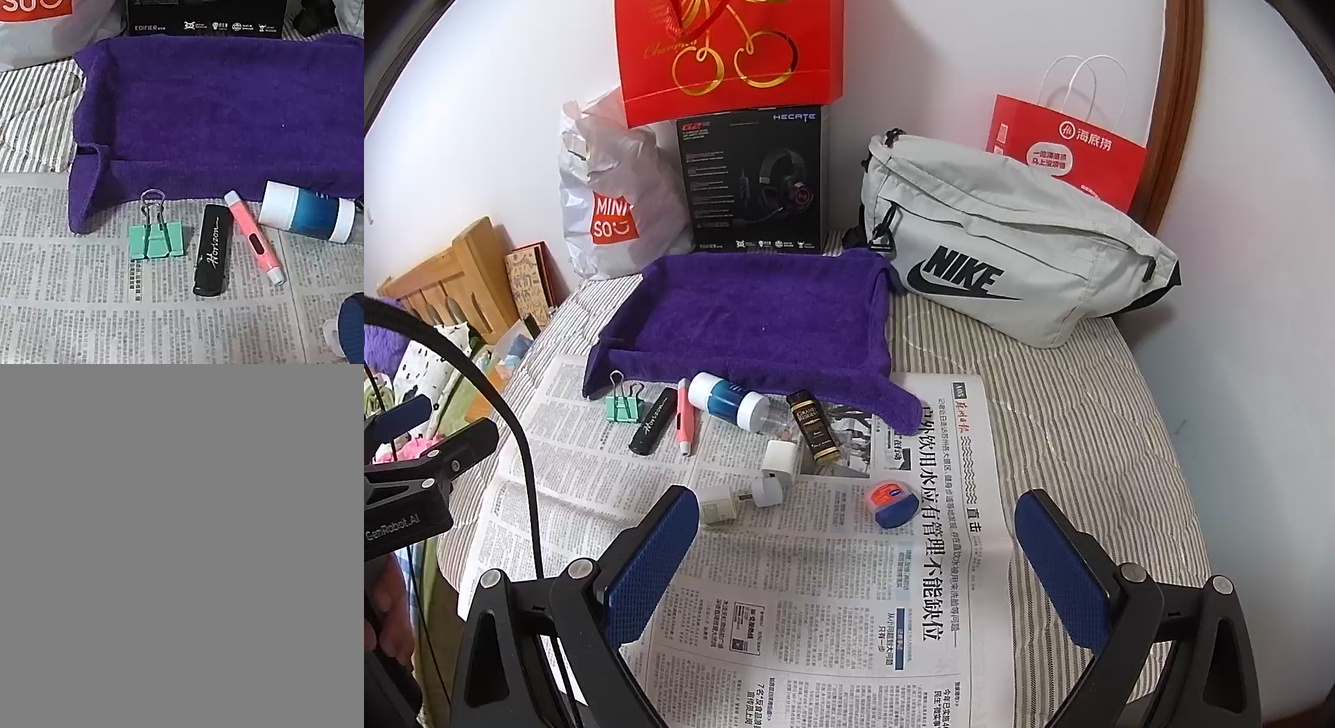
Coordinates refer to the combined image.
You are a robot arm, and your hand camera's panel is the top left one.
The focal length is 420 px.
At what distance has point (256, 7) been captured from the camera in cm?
51.2

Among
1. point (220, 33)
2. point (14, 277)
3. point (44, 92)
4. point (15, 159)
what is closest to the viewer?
point (14, 277)

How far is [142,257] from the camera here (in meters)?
0.320

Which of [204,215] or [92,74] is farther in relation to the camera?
[92,74]

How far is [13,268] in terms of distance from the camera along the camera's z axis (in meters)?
0.311

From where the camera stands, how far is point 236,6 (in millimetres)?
509

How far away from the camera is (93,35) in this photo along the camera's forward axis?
0.500 metres

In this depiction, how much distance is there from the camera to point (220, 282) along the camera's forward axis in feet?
0.994

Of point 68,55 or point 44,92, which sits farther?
point 68,55

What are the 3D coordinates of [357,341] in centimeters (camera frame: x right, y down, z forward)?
(4.8, 4.3, 10.0)

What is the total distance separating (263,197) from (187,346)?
0.146m

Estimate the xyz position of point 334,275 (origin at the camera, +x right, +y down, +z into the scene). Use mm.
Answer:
(122, 74, 315)

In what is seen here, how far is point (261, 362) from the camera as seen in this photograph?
265 millimetres

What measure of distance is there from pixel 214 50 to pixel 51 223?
0.274 metres

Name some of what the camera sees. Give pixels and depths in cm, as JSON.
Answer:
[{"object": "pink pen", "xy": [254, 235], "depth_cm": 32.1}, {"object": "purple cloth tray", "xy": [240, 118], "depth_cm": 42.8}, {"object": "green binder clip", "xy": [156, 241], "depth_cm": 32.4}, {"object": "black stick", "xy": [214, 258], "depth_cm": 31.2}]

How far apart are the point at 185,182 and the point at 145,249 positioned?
0.066 m

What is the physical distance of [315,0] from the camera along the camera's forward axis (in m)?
0.564

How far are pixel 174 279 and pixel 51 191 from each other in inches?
5.41
